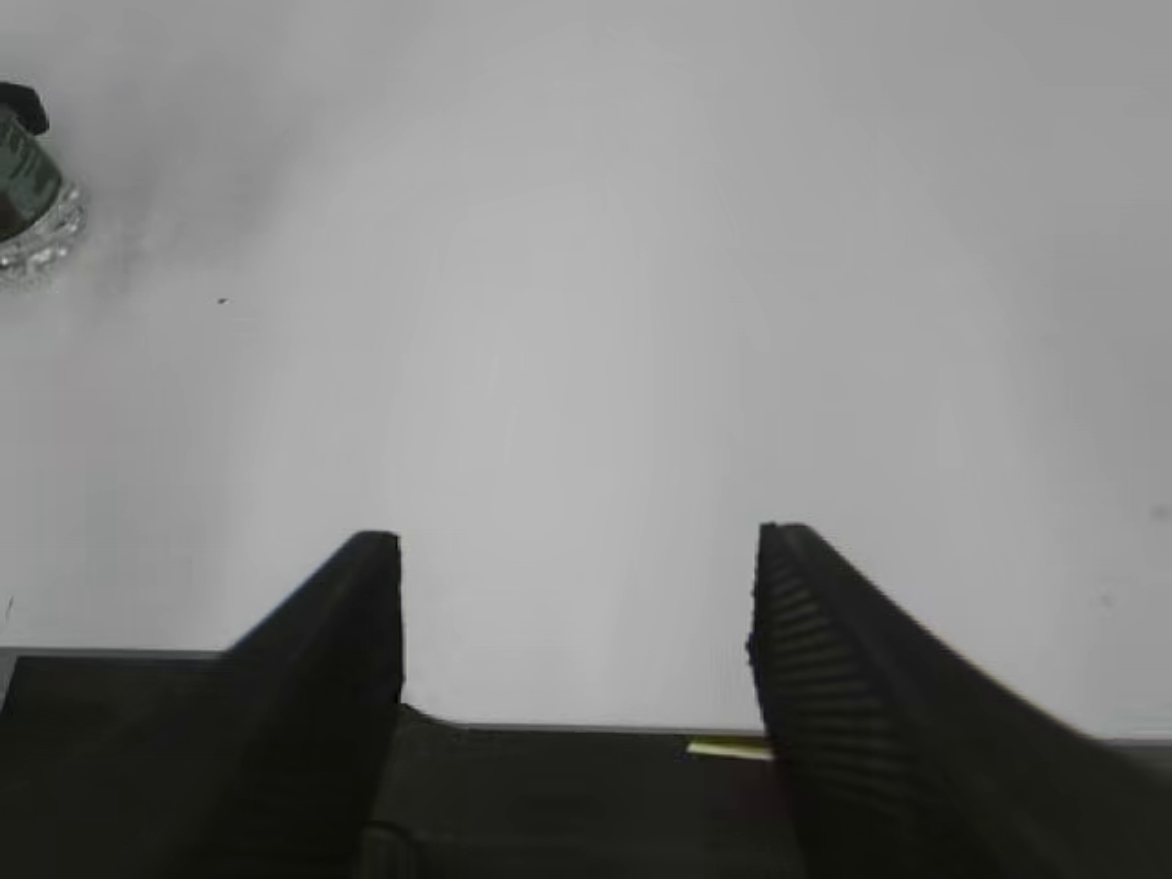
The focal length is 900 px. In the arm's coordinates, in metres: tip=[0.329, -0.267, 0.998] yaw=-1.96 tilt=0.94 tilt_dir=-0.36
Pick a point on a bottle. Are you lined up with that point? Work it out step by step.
Bottle: at (43, 206)
Spot straight below the gripper: (597, 791)
Error right in the picture: about -0.236 m
Error up in the picture: about 0.236 m
Picture right, in the arm's axes = (cos(yaw), sin(yaw)) = (cos(-1.96), sin(-1.96)) = (-0.379, -0.925)
Picture up, in the arm's axes = (-sin(yaw), cos(yaw)) = (0.925, -0.379)
Move = error right * picture right + error up * picture up = -0.236 * (-0.379, -0.925) + 0.236 * (0.925, -0.379) = (0.308, 0.129) m
Goal = tip + move = (0.329, -0.267) + (0.308, 0.129) = (0.637, -0.138) m
Length of the move = sqrt(0.308^2 + 0.129^2) = 0.334 m
Lined up (within 0.02 m)? 0.334 >= 0.02, so no
